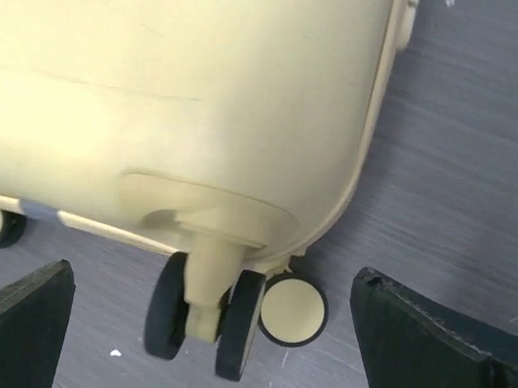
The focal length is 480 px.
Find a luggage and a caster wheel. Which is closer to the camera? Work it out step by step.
Luggage: at (125, 93), depth ≈ 20.4 cm
Caster wheel: at (294, 306), depth ≈ 34.8 cm
Depths: 20.4 < 34.8
Closer: luggage
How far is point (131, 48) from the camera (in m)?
0.20
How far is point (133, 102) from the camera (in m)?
0.20
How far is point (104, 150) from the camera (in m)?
0.21
